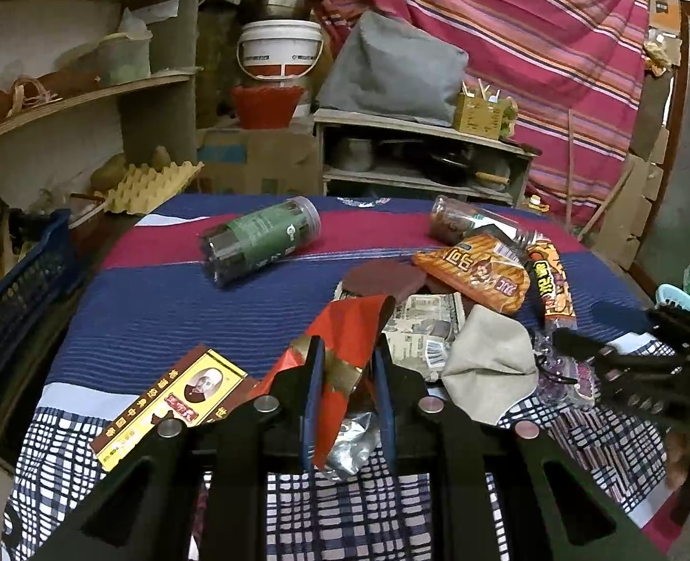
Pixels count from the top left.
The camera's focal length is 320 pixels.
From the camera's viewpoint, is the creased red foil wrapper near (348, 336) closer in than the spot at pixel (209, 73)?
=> Yes
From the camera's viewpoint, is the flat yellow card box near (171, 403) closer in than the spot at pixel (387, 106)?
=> Yes
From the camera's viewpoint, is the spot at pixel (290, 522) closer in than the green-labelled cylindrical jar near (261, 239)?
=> Yes
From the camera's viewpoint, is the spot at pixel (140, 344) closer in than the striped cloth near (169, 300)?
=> Yes
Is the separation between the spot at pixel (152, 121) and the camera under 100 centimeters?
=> Yes
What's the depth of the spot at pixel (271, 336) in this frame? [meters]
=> ~0.258 meters
